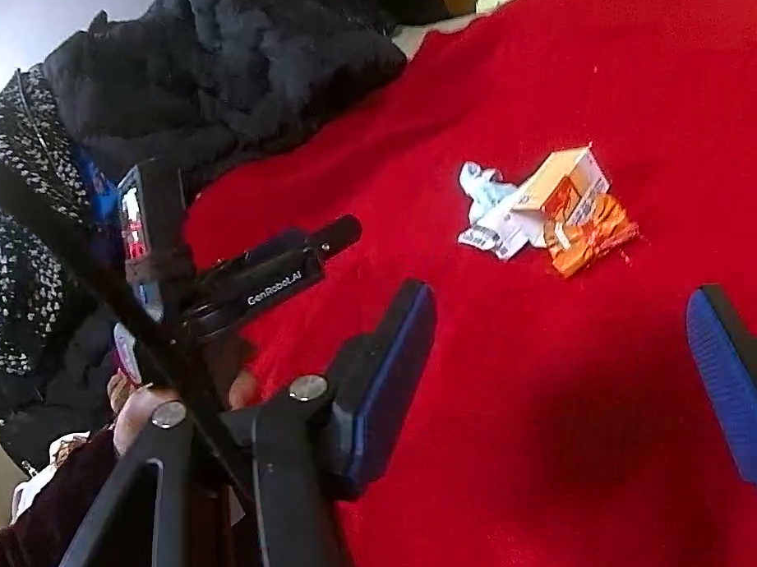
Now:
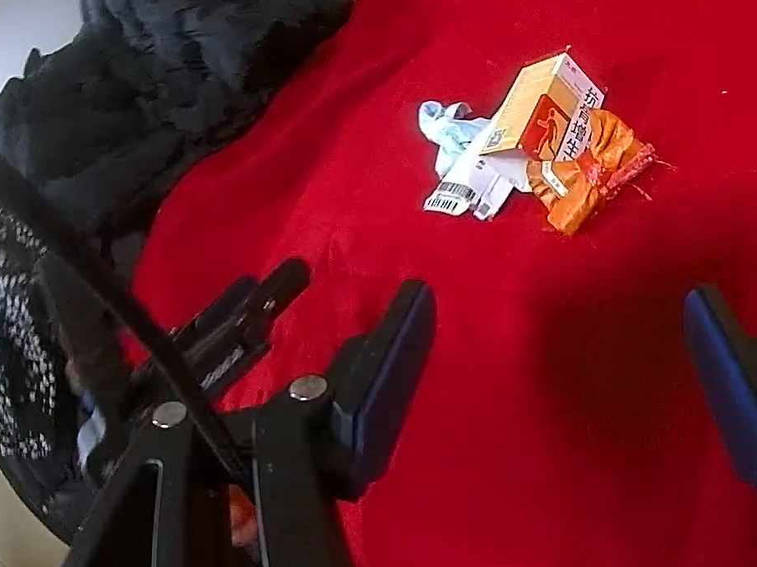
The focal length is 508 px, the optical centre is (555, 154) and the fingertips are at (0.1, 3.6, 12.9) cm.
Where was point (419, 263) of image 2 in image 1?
[442, 284]
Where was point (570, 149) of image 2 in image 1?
[578, 218]
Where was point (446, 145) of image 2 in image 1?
[481, 199]
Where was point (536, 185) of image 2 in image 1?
[548, 238]
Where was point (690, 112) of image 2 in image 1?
[673, 206]
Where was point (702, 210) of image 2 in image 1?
[665, 273]
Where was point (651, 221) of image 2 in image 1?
[629, 278]
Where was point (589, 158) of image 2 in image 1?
[591, 226]
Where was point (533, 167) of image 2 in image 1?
[548, 225]
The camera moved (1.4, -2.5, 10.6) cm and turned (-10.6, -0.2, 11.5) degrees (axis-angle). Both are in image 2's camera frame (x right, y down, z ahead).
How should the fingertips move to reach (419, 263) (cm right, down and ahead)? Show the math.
In image 1: (442, 284)
Lens distortion: small
Without the rotation = (442, 284) rotated by (10.6, 0.2, -11.5) degrees = (466, 207)
Shift in y = 207 - 263 = -56 px
Pixels from centre = 207 - 154 = 53 px
Depth = (focal length · move down - pixels from centre · move ahead) / shift = (508 · (-2.5) - 53 · 10.6) / (-56) = (-1270 - 561.8) / (-56) = -1831.8 / (-56) = 32.7 cm
Right of the camera ≈ -9.1 cm
Down from the camera ≈ 7.3 cm
From the fingertips = (right, down, depth) - fingertips = (-9.1, 7.3, 32.7) - (0.1, 3.6, 12.9) = (-9.2, 3.7, 19.8) cm
If I closed now, would that point be between the fingertips? no
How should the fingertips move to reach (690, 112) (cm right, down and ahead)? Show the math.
In image 1: (673, 206)
Lens distortion: too large to triangulate
Depth by eye ≈ 28.9 cm
Right of the camera ≈ 7.9 cm
Down from the camera ≈ -2.4 cm
From the fingertips = (right, down, depth) - fingertips = (7.9, -2.4, 28.9) - (0.1, 3.6, 12.9) = (7.8, -6.0, 16.0) cm
If I closed now, would that point be between the fingertips? no
